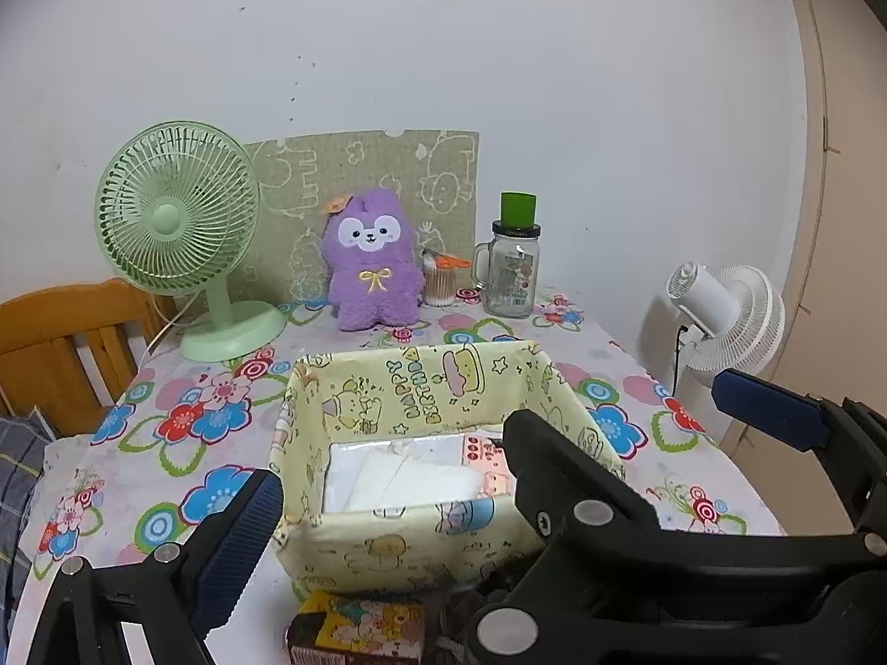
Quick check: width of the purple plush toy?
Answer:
It measures about 12.4 centimetres.
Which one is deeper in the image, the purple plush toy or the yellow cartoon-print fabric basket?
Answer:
Looks like the purple plush toy.
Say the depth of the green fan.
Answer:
That's 31.8 centimetres.
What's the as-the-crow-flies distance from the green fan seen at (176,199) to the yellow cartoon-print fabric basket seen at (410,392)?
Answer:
Just about 32.8 centimetres.
